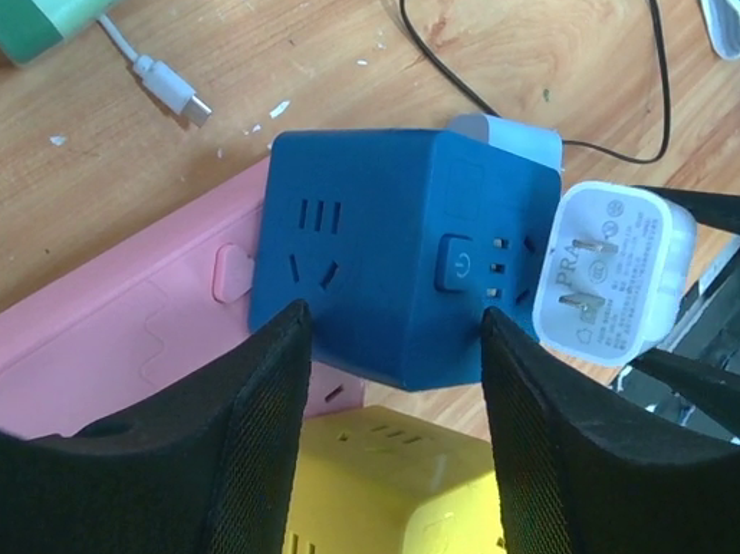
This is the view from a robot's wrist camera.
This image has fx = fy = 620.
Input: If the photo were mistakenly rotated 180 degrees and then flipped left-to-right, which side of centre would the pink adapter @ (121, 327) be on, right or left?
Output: left
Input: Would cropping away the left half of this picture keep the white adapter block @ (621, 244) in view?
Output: yes
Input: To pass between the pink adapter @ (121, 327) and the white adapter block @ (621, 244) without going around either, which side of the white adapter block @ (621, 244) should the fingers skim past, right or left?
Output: left
